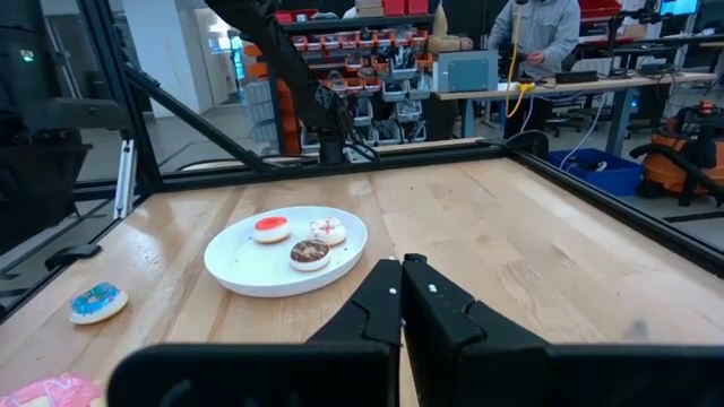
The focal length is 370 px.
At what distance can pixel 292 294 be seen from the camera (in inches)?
15.12

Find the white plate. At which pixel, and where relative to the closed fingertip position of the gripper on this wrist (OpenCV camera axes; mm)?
(244, 271), offset (-150, 60, 318)

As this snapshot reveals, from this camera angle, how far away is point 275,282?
40.2 cm

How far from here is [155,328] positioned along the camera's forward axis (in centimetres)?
34.9

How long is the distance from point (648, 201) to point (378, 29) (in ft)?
6.695

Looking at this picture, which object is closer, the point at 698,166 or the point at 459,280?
the point at 459,280

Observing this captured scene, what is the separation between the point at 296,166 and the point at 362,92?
1.644 meters

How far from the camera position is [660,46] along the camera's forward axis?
9.995 ft

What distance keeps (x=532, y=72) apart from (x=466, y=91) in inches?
18.20

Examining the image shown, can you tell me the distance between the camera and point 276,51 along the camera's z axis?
554mm

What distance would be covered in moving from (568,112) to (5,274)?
14.952 ft

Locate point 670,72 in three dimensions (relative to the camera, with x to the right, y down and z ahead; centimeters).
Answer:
(221.7, -95.3, 262.3)

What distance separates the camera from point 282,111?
2472 mm

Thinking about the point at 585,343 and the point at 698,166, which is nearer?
the point at 585,343

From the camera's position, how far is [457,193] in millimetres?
608

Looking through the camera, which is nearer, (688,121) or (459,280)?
(459,280)

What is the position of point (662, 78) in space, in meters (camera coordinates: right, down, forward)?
(1.995, -0.843, 2.422)

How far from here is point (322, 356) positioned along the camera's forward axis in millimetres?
35
